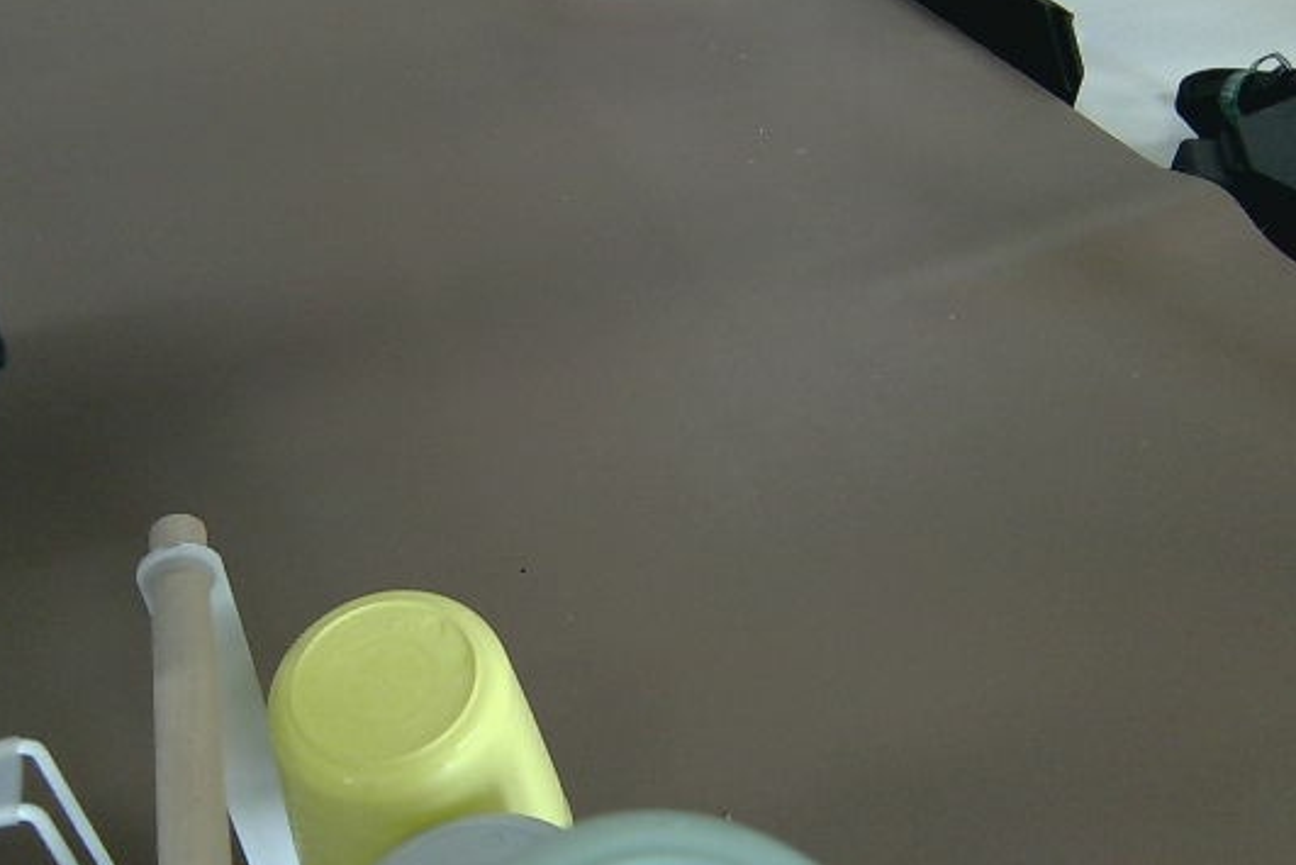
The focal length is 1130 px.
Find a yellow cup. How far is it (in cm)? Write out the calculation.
Pixel: (403, 722)
Opposite edges: (287, 799), (518, 683)
Span in the image = √((518 - 287)² + (799 - 683)²) = 258 px
True span ≈ 5.8 cm
Distance from the camera = focal length × true span / span in the image = 1130 × 5.8 / 258 = 25.4 cm
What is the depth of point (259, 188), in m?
0.74
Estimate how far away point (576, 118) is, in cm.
79.3
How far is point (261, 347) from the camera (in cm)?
61.2
